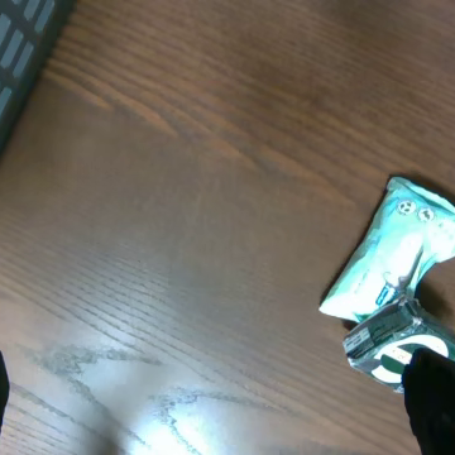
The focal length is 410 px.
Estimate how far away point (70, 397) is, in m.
0.347
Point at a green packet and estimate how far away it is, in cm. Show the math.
Pixel: (402, 329)
Endpoints: (368, 373), (438, 322)
Size in pixels = √((438 - 368)² + (373 - 322)²) = 87 px
True size ≈ 6.3 cm
Distance = focal length × true size / size in pixels = 410 × 6.3 / 87 = 29.7 cm
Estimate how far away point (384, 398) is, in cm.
34.3
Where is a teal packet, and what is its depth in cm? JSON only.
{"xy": [421, 233], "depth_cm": 31.0}
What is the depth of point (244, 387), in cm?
34.5
